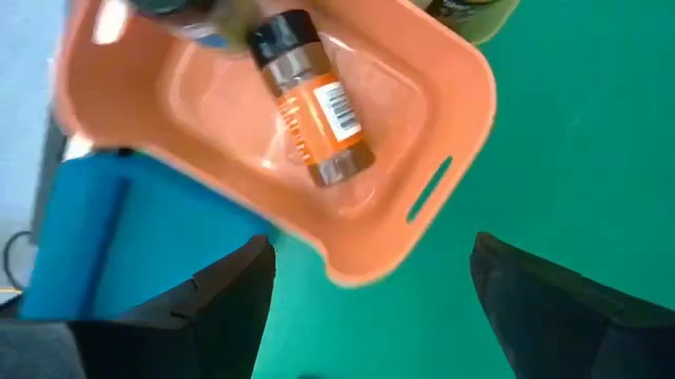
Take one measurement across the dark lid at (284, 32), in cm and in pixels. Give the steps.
True size: about 3.9 cm
Endpoints: (251, 48), (311, 21)
Size in pixels = sqrt((311 - 251)^2 + (48 - 21)^2) = 66 px
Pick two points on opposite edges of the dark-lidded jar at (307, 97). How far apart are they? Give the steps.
True size: about 4.1 cm
Endpoints: (279, 111), (340, 83)
Size in pixels = sqrt((340 - 279)^2 + (111 - 83)^2) = 67 px
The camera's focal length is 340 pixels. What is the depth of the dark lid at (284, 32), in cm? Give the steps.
Distance from the camera = focal length * true size / size in pixels = 340 * 3.9 / 66 = 20.1 cm
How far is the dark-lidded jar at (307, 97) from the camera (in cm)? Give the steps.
Distance from the camera = focal length * true size / size in pixels = 340 * 4.1 / 67 = 20.8 cm
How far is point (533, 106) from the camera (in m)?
0.247
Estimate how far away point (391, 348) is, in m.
0.294
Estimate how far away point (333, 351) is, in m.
0.294
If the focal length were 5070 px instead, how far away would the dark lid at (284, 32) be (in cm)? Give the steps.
Distance from the camera = focal length * true size / size in pixels = 5070 * 3.9 / 66 = 299.6 cm
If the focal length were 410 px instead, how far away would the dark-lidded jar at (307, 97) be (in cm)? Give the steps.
Distance from the camera = focal length * true size / size in pixels = 410 * 4.1 / 67 = 25.1 cm
